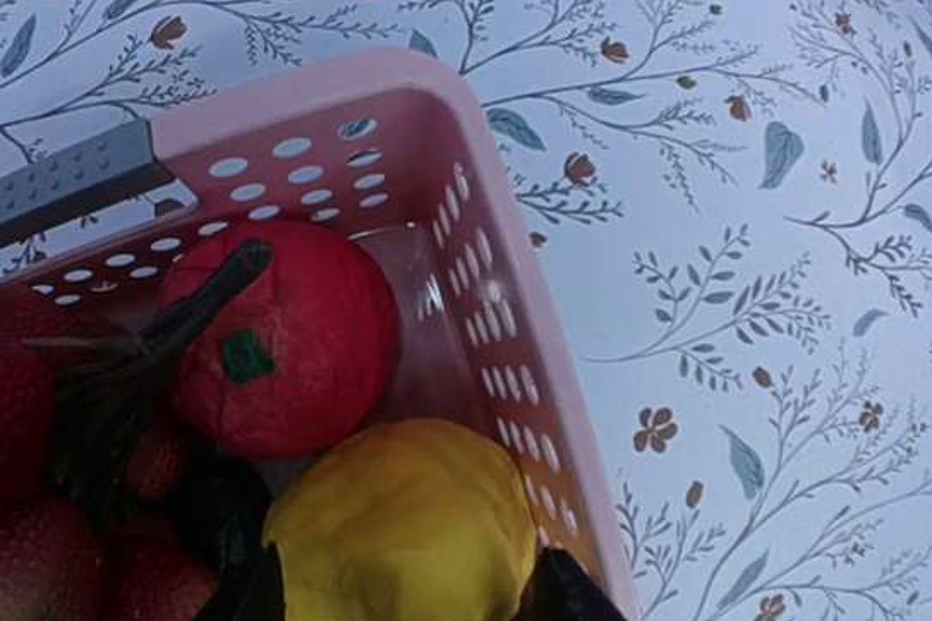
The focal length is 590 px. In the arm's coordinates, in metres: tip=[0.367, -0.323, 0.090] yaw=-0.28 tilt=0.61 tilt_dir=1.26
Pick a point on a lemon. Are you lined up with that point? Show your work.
Lemon: pixel (405, 542)
Where the gripper would land, going straight down: (408, 564)
Offset right in the picture ≈ 0.000 m
Offset up in the picture ≈ 0.004 m
Picture right, in the arm's axes = (cos(yaw), sin(yaw)) = (cos(-0.28), sin(-0.28)) = (0.961, -0.276)
Picture up, in the arm's axes = (-sin(yaw), cos(yaw)) = (0.276, 0.961)
Move = offset right * picture right + offset up * picture up = 0.000 * (0.961, -0.276) + 0.004 * (0.276, 0.961) = (0.001, 0.004) m
New position = tip + move = (0.367, -0.323) + (0.001, 0.004) = (0.368, -0.319) m
Distance to move = sqrt(0.001^2 + 0.004^2) = 0.004 m
Lined up (within 0.02 m)? 0.004 < 0.02, so yes
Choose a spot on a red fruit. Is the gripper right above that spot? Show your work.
Red fruit: pixel (292, 364)
Where the gripper would land, going straight down: (408, 564)
Offset right in the picture ≈ -0.023 m
Offset up in the picture ≈ 0.038 m
Picture right, in the arm's axes = (cos(yaw), sin(yaw)) = (cos(-0.28), sin(-0.28)) = (0.961, -0.276)
Picture up, in the arm's axes = (-sin(yaw), cos(yaw)) = (0.276, 0.961)
Move = offset right * picture right + offset up * picture up = -0.023 * (0.961, -0.276) + 0.038 * (0.276, 0.961) = (-0.012, 0.043) m
New position = tip + move = (0.367, -0.323) + (-0.012, 0.043) = (0.355, -0.280) m
Distance to move = sqrt((-0.012)^2 + 0.043^2) = 0.045 m
Lined up (within 0.02 m)? 0.045 >= 0.02, so no
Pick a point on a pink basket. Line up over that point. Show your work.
Pink basket: pixel (371, 144)
Where the gripper would land, going straight down: (408, 564)
Offset right in the picture ≈ -0.008 m
Offset up in the picture ≈ 0.088 m
Picture right, in the arm's axes = (cos(yaw), sin(yaw)) = (cos(-0.28), sin(-0.28)) = (0.961, -0.276)
Picture up, in the arm's axes = (-sin(yaw), cos(yaw)) = (0.276, 0.961)
Move = offset right * picture right + offset up * picture up = -0.008 * (0.961, -0.276) + 0.088 * (0.276, 0.961) = (0.017, 0.087) m
New position = tip + move = (0.367, -0.323) + (0.017, 0.087) = (0.384, -0.236) m
Distance to move = sqrt(0.017^2 + 0.087^2) = 0.089 m
Lined up already (within 0.02 m)? 0.089 >= 0.02, so no
